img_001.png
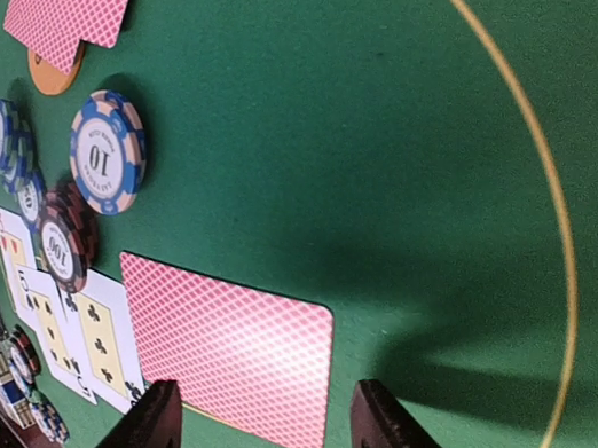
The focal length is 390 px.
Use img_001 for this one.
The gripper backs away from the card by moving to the right.
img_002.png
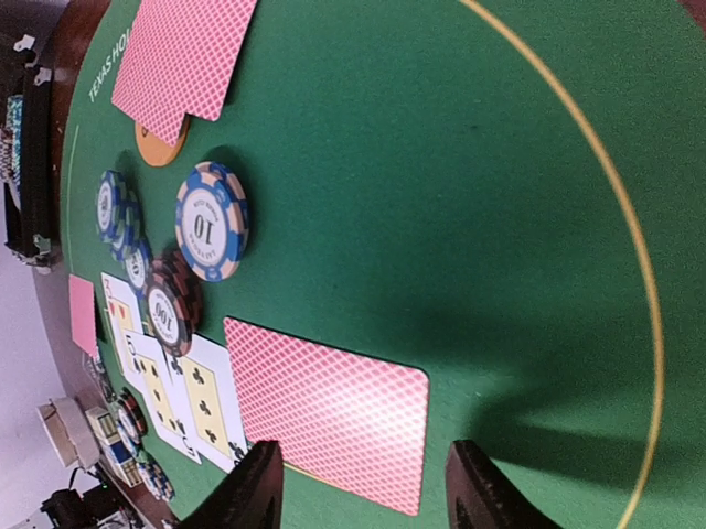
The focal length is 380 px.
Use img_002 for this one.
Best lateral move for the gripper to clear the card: right.
